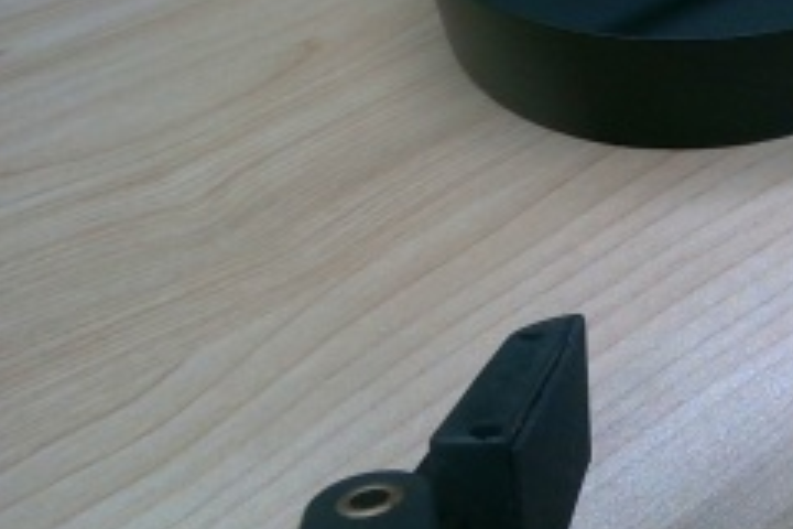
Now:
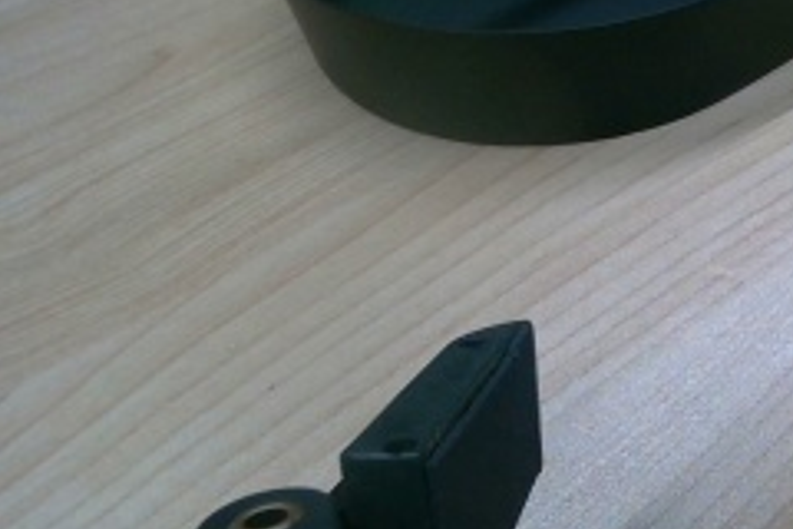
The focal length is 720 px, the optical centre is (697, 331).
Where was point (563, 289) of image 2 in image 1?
[698, 292]
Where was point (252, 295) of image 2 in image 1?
[400, 281]
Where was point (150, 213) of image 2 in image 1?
[304, 196]
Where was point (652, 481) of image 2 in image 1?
[791, 488]
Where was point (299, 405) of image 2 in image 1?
[447, 389]
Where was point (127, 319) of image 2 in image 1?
[286, 297]
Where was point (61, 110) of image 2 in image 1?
[222, 96]
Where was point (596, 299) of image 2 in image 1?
[731, 304]
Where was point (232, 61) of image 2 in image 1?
[376, 53]
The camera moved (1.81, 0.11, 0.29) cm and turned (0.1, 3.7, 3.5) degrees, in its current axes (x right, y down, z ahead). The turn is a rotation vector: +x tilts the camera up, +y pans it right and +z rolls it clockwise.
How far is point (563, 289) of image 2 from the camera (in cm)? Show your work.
In image 1: (698, 292)
Lens distortion: small
Without the rotation = (698, 292) rotated by (-0.1, -3.7, -3.5) degrees = (649, 295)
Disparity in x = 649 - 563 = 86 px
Pixels from centre = 649 - 697 = -48 px
Depth = (focal length × move right - pixels from centre × move ahead) / disparity = (720 × 1.81 - (-48) × 0.29) / 86 = (1303.2 - (-13.92)) / 86 = 1317.12 / 86 = 15.3 cm
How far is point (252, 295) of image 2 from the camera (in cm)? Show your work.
In image 1: (400, 281)
Lens distortion: small
Without the rotation = (400, 281) rotated by (-0.1, -3.7, -3.5) degrees = (342, 301)
Disparity in x = 342 - 252 = 90 px
Pixels from centre = 342 - 697 = -355 px
Depth = (focal length × move right - pixels from centre × move ahead) / disparity = (720 × 1.81 - (-355) × 0.29) / 90 = (1303.2 - (-102.95)) / 90 = 1406.15 / 90 = 15.6 cm
